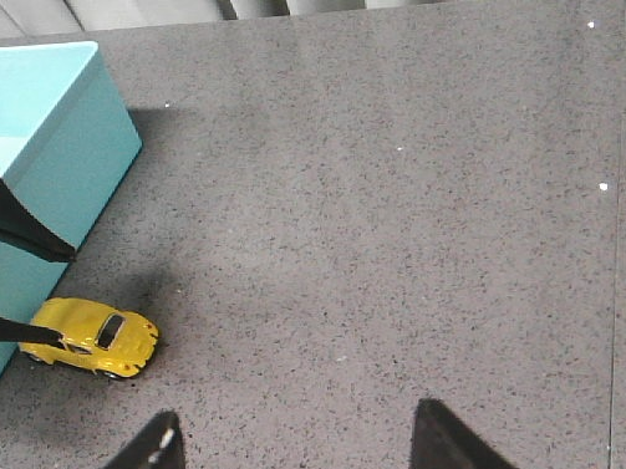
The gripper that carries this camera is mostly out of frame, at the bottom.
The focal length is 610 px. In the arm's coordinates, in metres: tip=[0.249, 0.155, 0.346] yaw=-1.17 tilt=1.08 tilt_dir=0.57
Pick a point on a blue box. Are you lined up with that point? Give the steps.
Blue box: at (61, 142)
Where the gripper would land, going straight down: below the picture
Offset right in the picture ≈ -0.229 m
Offset up in the picture ≈ 0.338 m
Picture right, in the arm's axes = (cos(yaw), sin(yaw)) = (cos(-1.17), sin(-1.17)) = (0.390, -0.921)
Picture up, in the arm's axes = (-sin(yaw), cos(yaw)) = (0.921, 0.390)
Move = offset right × picture right + offset up × picture up = -0.229 × (0.390, -0.921) + 0.338 × (0.921, 0.390) = (0.222, 0.343) m
Goal = tip + move = (0.249, 0.155) + (0.222, 0.343) = (0.471, 0.498) m
Length of the move = √(0.222² + 0.343²) = 0.409 m
Lined up (within 0.02 m)? 0.409 ≥ 0.02, so no
